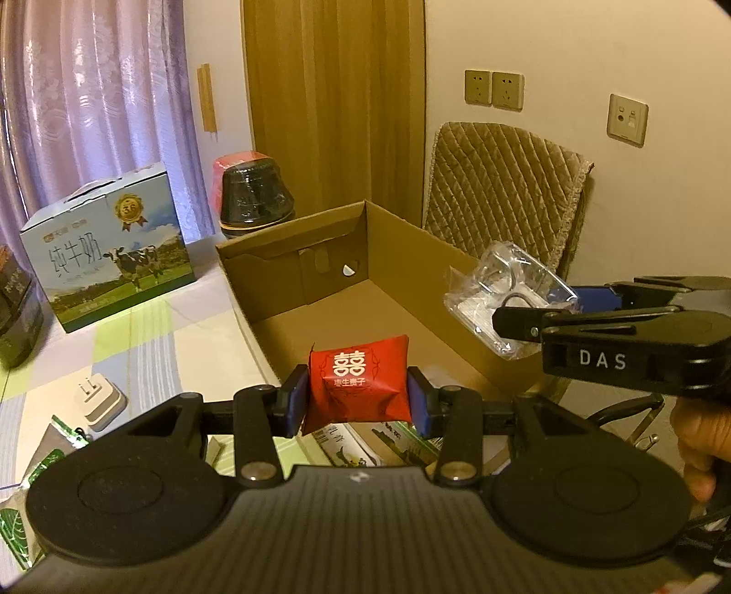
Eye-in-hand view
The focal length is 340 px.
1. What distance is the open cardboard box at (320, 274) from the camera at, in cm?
46.3 cm
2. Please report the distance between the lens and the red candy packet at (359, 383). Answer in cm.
13.4 cm
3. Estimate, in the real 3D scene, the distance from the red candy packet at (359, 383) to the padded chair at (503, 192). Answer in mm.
698 mm
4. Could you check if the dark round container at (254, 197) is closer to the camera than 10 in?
nope
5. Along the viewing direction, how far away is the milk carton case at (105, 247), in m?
0.415 m
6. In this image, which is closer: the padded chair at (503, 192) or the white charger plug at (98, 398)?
the white charger plug
